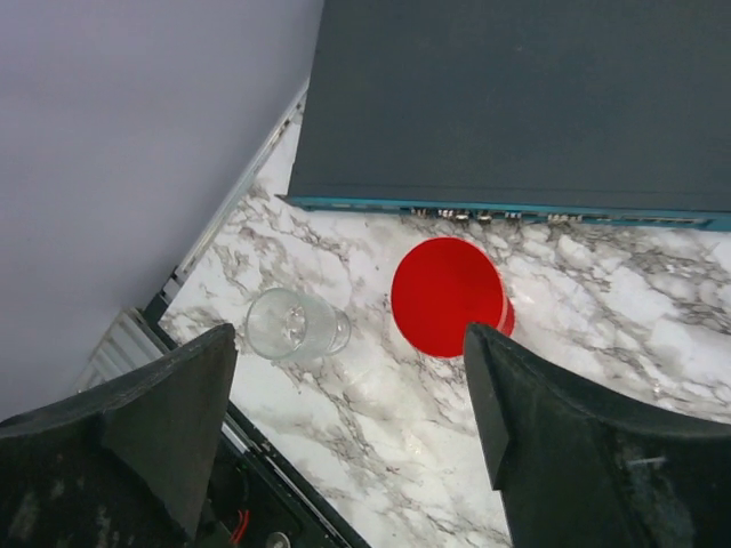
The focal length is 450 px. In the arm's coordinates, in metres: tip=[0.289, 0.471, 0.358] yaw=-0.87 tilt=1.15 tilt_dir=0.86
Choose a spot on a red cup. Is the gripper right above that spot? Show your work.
Red cup: at (448, 288)
Spot straight below the gripper: (477, 372)
Offset right in the picture ≈ -0.006 m
Offset up in the picture ≈ 0.065 m
Picture right, in the arm's axes = (cos(yaw), sin(yaw)) = (cos(-0.87), sin(-0.87)) = (0.645, -0.764)
Picture up, in the arm's axes = (-sin(yaw), cos(yaw)) = (0.764, 0.645)
Move = offset right · picture right + offset up · picture up = -0.006 · (0.645, -0.764) + 0.065 · (0.764, 0.645) = (0.046, 0.047) m
New position = tip + move = (0.289, 0.471) + (0.046, 0.047) = (0.335, 0.518) m
Length of the move = √(0.046² + 0.047²) = 0.066 m
Lined up (within 0.02 m)? 0.066 ≥ 0.02, so no
